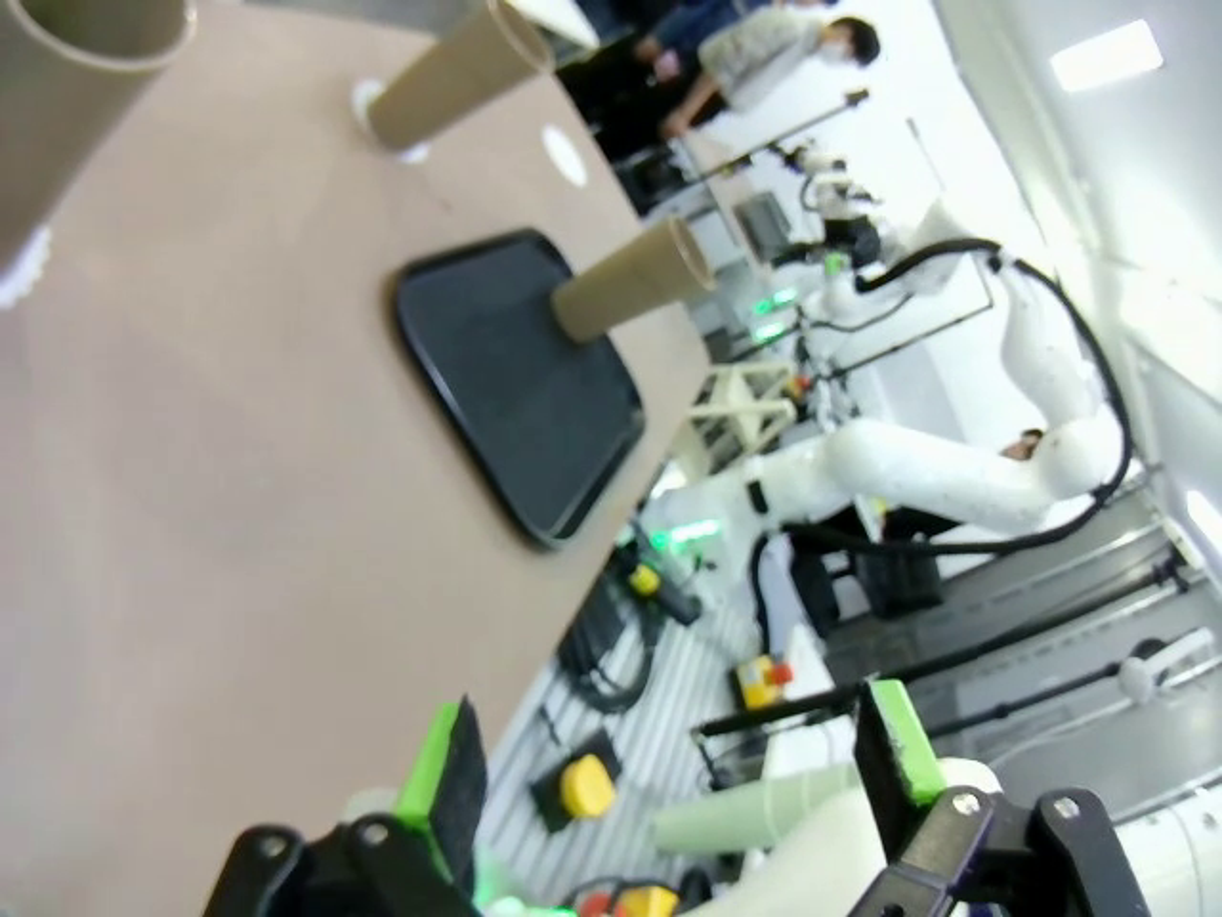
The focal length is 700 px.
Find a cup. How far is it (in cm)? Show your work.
Position in the image: (659, 268)
Edge pixels: (614, 252), (642, 313)
Size in the image = sqrt((642 - 614)**2 + (313 - 252)**2) = 67 px
Actual size ~ 6.9 cm
Distance = focal length * actual size / size in the image = 700 * 6.9 / 67 = 72.1 cm
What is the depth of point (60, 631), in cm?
22.6
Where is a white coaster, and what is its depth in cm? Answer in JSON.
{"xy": [367, 90], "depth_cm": 57.0}
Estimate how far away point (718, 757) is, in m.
1.004
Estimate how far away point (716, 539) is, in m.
1.089
